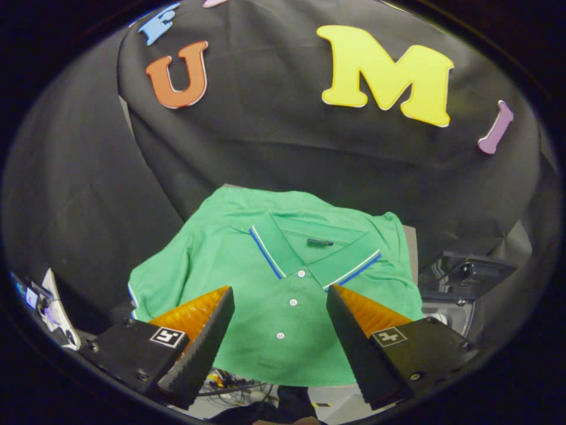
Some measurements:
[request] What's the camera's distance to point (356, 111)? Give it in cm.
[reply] 41.2 cm
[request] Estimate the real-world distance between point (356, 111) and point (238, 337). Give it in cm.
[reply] 58.3 cm
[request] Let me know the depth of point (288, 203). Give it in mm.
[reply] 292 mm
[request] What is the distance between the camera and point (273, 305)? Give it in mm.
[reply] 180 mm
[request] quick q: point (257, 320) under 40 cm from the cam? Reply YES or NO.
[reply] YES
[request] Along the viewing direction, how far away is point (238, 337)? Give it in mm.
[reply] 152 mm
